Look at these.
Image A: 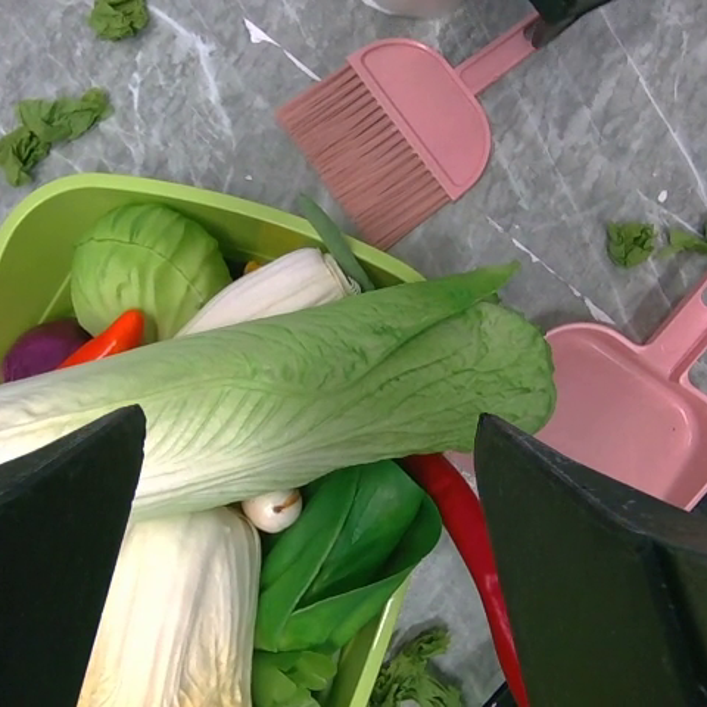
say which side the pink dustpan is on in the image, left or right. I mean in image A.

right

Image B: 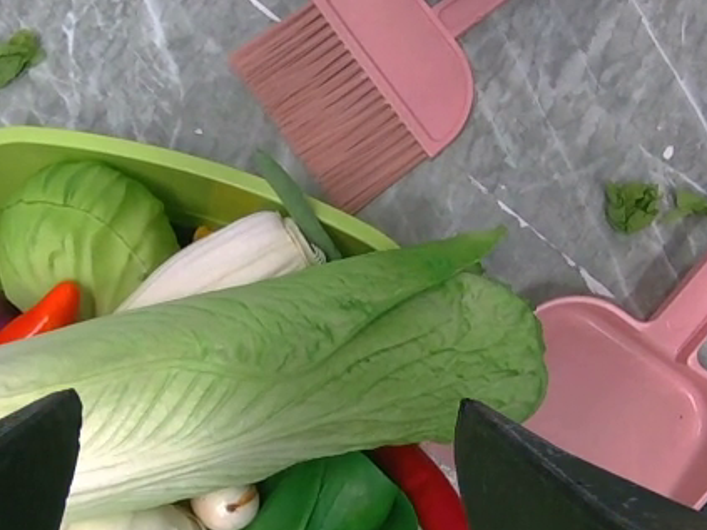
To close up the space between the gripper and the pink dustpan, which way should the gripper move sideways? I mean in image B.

right

